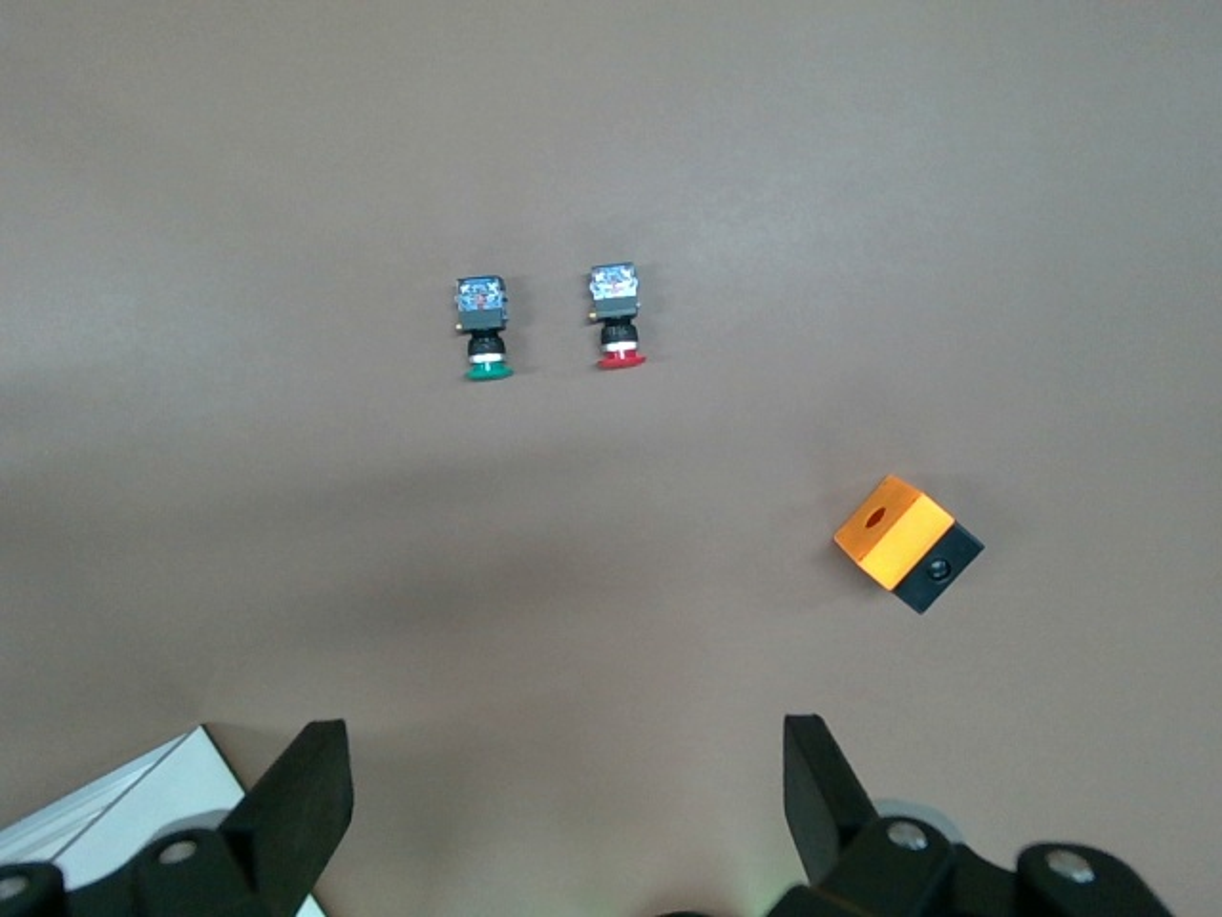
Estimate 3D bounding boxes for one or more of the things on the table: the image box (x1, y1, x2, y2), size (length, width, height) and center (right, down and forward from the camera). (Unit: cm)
orange and black block: [834, 476, 983, 611]; [7.2, 7.1, 7.6]; [22.8, 6.2, 58.1] cm

